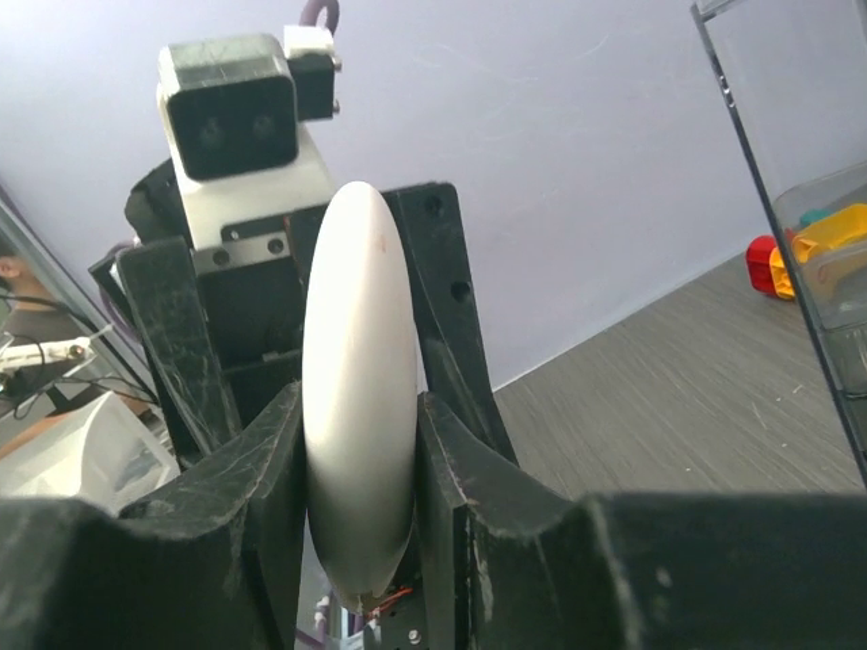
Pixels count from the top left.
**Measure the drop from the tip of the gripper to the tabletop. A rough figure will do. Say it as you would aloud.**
thirty-three centimetres

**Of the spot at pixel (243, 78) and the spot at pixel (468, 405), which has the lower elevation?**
the spot at pixel (468, 405)

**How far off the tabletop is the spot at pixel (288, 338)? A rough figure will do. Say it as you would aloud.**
thirty-four centimetres

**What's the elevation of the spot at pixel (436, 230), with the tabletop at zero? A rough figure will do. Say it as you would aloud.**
thirty-five centimetres

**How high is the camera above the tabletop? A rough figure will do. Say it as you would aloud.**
forty centimetres

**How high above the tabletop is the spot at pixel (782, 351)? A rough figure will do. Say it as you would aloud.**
zero centimetres

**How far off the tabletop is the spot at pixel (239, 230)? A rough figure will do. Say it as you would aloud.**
thirty-eight centimetres

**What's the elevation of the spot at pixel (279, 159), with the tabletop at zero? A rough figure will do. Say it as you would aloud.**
thirty-nine centimetres

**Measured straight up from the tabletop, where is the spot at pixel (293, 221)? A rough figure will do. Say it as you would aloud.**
thirty-seven centimetres

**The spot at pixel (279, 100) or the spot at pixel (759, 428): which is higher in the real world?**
the spot at pixel (279, 100)

